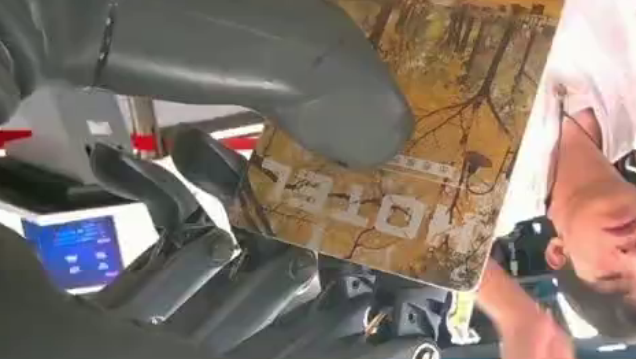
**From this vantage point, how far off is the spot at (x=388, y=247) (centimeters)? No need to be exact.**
The z-distance from the camera to the spot at (x=388, y=247) is 12 cm.

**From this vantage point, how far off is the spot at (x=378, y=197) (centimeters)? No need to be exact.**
The z-distance from the camera to the spot at (x=378, y=197) is 12 cm.

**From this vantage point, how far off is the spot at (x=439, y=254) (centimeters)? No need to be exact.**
The z-distance from the camera to the spot at (x=439, y=254) is 12 cm.

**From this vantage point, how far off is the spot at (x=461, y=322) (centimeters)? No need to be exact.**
The z-distance from the camera to the spot at (x=461, y=322) is 197 cm.

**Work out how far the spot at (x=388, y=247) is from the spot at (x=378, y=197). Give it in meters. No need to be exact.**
The actual distance between the spot at (x=388, y=247) and the spot at (x=378, y=197) is close to 0.01 m.

